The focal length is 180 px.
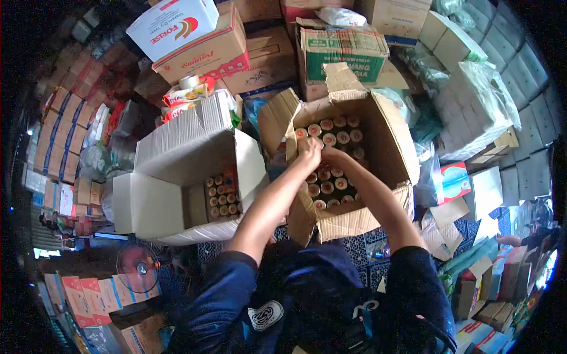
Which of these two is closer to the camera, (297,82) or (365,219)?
(365,219)

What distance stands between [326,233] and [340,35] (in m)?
0.802

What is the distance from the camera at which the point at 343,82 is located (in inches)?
20.03

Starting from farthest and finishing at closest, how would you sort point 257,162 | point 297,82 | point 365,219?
point 297,82 > point 257,162 > point 365,219

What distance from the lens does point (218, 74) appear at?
736mm

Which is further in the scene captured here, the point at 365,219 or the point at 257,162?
the point at 257,162

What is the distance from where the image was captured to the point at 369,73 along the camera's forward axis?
0.689 m

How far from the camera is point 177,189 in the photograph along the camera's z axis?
843 millimetres

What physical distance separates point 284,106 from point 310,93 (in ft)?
1.540

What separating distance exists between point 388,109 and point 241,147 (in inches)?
18.87

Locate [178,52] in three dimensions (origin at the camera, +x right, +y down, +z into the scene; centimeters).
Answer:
(-46.7, -54.5, 52.8)

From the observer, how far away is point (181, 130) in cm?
53.0

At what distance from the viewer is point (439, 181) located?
1.011 m

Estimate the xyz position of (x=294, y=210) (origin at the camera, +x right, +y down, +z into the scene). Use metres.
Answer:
(0.019, 0.080, 0.465)

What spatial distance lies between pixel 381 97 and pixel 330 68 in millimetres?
194

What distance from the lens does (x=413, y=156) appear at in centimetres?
48.2

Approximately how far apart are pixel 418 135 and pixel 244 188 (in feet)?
3.591

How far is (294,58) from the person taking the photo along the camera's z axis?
0.836 meters

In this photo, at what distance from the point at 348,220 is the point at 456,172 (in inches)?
46.69

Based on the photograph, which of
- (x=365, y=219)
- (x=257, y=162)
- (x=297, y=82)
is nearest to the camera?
(x=365, y=219)

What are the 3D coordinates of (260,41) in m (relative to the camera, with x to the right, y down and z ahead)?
(-0.153, -0.779, 0.804)

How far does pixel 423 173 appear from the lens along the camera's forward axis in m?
1.104
